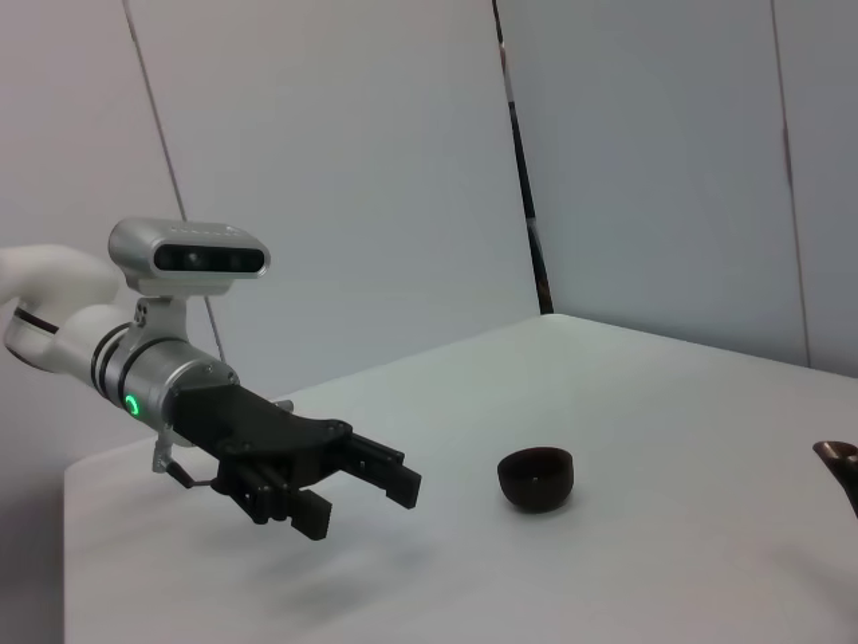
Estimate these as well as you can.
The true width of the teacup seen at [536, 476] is 48 millimetres.
